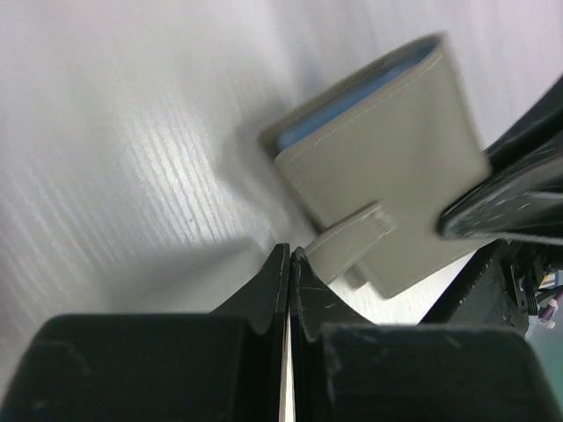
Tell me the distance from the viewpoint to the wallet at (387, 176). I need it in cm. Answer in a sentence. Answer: That's 14.0 cm.
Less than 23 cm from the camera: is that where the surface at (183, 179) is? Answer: yes
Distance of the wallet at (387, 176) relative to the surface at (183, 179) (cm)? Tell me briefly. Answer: Looks like 8.2 cm.
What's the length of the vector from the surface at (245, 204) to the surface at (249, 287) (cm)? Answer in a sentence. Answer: The distance is about 6.2 cm.
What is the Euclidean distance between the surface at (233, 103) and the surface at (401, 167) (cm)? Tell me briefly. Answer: Best guess: 7.6 cm.
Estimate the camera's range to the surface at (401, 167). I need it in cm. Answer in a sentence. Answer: The camera is 13.8 cm from the surface at (401, 167).
